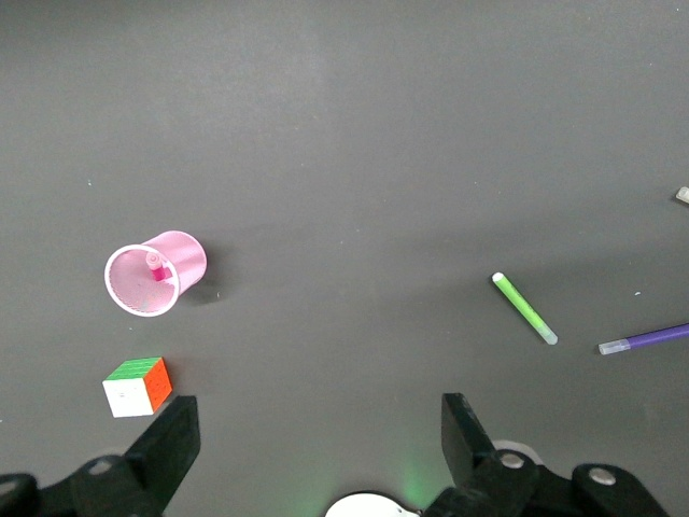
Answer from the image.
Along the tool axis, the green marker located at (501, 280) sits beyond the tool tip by 39 centimetres.
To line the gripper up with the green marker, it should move 21 centimetres right and 1 centimetre up.
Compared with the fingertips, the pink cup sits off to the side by 25 centimetres left.
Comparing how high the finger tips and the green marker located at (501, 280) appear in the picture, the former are lower.
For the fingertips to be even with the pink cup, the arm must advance 37 centimetres.
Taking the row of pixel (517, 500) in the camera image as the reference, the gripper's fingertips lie above it.
